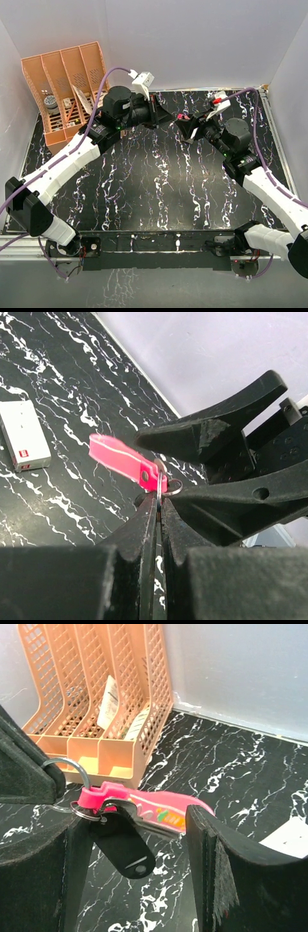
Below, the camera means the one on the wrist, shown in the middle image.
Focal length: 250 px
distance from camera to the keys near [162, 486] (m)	0.161
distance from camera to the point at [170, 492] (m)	0.162
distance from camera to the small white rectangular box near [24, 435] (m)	0.414
